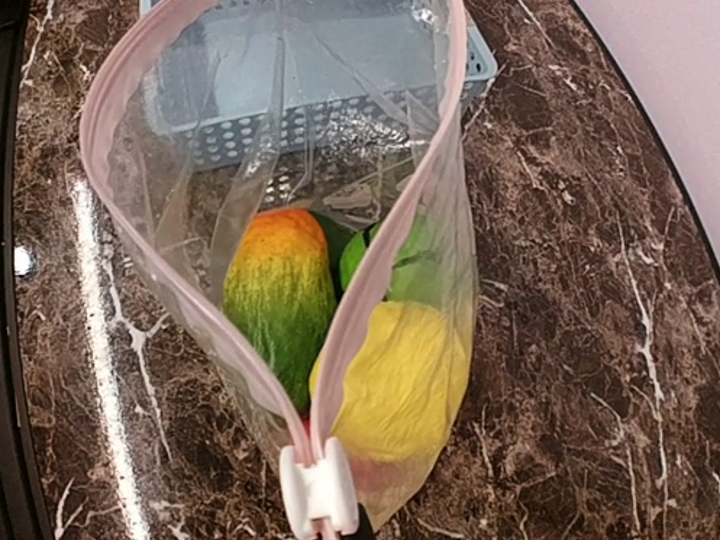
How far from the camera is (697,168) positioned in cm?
49.4

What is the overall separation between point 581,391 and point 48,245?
19.43 inches

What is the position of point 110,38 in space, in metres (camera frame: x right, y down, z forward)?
(-0.275, -0.260, 0.463)

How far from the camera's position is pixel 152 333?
37.4 cm

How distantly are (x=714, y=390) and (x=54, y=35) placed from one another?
0.834 meters

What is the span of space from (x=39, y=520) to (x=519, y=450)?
402mm

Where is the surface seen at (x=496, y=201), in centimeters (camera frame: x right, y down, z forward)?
(12.8, -6.4, 45.3)

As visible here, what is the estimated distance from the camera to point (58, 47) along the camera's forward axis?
0.453 meters

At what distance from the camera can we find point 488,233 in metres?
0.441

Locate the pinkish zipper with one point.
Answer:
(386,255)

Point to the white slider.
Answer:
(317, 487)

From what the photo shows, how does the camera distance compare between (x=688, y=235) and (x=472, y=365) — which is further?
(x=688, y=235)

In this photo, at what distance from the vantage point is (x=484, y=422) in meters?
0.386

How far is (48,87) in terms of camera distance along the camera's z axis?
0.434 meters

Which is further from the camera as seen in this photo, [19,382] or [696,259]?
[696,259]

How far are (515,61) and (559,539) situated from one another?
494 millimetres

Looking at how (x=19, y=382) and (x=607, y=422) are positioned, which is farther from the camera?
(x=607, y=422)

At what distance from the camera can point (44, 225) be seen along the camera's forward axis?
38.8 centimetres

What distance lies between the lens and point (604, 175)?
48.3 centimetres
